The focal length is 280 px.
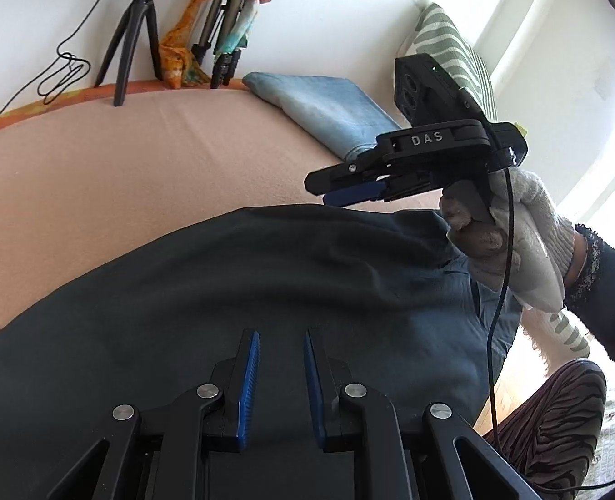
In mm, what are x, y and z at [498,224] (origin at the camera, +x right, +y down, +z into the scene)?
(150, -22, 180)

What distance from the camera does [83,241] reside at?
162mm

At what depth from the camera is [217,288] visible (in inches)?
6.95

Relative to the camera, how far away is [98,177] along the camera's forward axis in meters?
0.202

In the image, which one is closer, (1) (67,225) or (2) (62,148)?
(1) (67,225)

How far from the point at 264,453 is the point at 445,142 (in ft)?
0.699

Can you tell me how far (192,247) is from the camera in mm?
180

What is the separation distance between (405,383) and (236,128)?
13.78 inches

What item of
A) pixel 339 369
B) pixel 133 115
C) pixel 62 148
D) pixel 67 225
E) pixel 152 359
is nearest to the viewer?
pixel 339 369

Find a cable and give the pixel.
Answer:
(59, 73)

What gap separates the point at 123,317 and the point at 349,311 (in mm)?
161

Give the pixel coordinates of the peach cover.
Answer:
[105, 182]

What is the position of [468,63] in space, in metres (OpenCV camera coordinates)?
(0.507, -0.571, 0.603)

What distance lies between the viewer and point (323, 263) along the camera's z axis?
22.1 cm

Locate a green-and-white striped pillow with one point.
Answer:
(454,50)

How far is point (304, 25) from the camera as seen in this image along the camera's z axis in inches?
17.85

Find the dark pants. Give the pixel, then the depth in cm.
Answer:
(241, 291), 18.4 cm

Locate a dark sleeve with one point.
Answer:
(613, 291)

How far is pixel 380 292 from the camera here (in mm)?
226

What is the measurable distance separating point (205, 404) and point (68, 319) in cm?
12.5

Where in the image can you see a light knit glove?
[532, 230]

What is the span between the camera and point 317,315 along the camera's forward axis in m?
0.199
